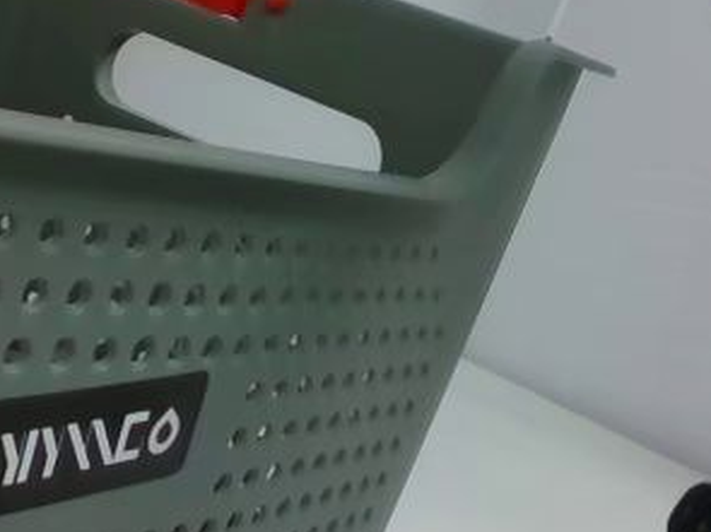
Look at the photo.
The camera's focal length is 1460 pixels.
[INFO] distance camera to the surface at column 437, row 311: 0.35 m
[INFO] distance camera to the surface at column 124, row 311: 0.24 m
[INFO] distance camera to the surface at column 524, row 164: 0.36 m
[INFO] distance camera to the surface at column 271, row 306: 0.28 m
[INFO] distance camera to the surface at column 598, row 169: 0.89 m
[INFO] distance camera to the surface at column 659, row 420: 0.88 m
